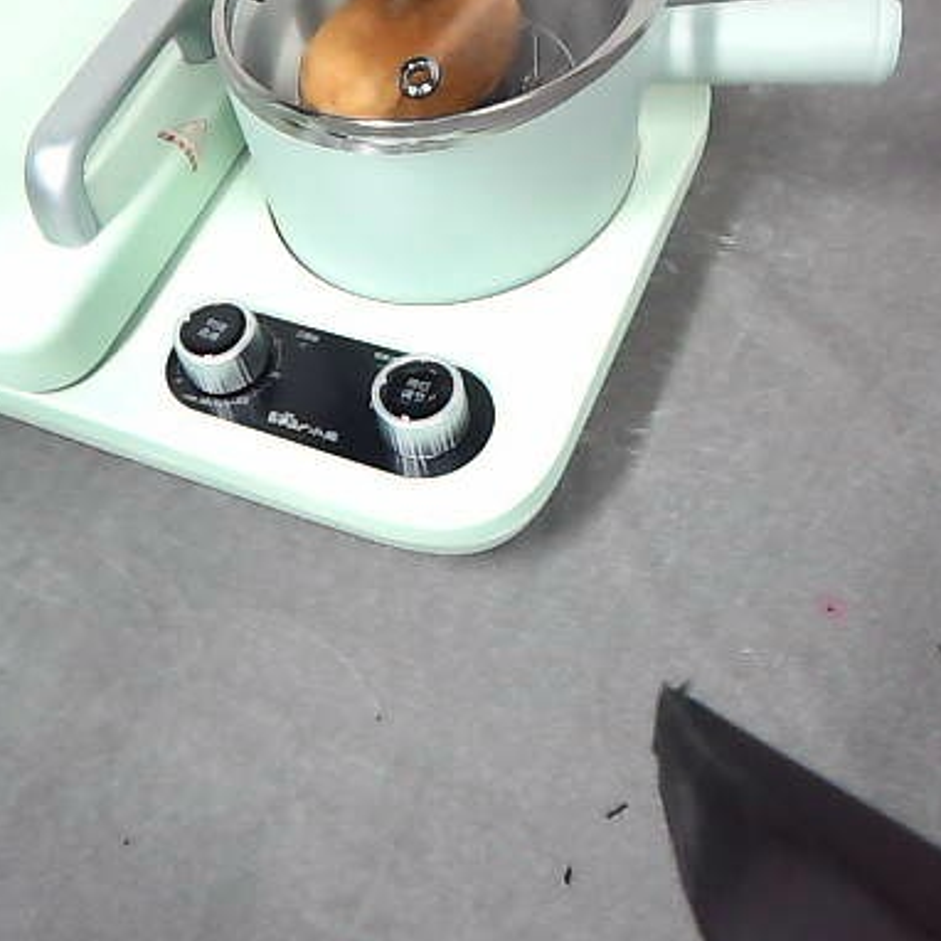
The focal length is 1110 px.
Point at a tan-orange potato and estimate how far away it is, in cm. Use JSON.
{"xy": [412, 45], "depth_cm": 38.7}
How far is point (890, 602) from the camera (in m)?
0.392
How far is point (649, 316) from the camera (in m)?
0.476
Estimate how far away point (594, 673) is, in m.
0.400
